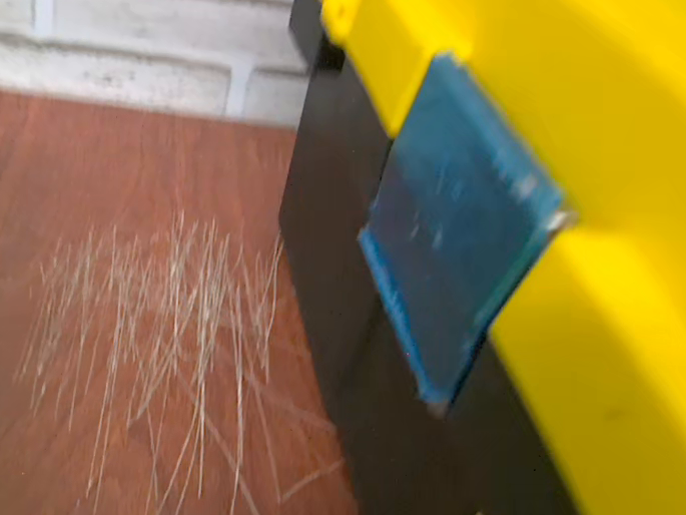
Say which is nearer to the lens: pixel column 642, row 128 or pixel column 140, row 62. pixel column 642, row 128
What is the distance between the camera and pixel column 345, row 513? roughly 9.8 in
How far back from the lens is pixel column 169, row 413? roughly 10.1 in
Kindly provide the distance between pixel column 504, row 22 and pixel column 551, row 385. roughly 3.2 in
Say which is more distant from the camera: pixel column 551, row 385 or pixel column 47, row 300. pixel column 47, row 300
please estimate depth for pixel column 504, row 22 roughly 6.8 in
